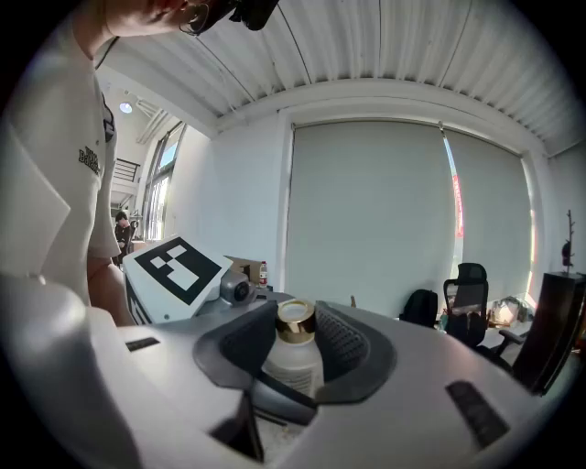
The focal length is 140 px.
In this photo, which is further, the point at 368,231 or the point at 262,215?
the point at 262,215

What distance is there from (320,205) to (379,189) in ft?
2.05

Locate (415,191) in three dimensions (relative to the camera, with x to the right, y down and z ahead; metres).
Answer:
(1.207, -0.424, 1.099)

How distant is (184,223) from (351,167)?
248.9 cm

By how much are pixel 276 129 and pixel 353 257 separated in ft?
5.43

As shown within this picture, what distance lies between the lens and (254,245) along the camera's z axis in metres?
1.39

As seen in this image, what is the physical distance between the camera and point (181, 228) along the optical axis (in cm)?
191.0

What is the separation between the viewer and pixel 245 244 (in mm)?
1427

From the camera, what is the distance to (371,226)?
48.29 inches

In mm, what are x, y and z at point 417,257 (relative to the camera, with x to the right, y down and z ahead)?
(1184, 230, 1076)

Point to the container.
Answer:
(293, 365)

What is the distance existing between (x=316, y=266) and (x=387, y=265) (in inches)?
27.55

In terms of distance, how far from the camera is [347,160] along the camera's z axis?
131.8 centimetres

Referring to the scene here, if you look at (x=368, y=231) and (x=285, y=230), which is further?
(x=285, y=230)

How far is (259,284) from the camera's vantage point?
1.21 meters

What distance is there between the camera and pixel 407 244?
1.11 metres

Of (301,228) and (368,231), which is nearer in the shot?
(368,231)

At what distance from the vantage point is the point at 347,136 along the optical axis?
132.3 centimetres
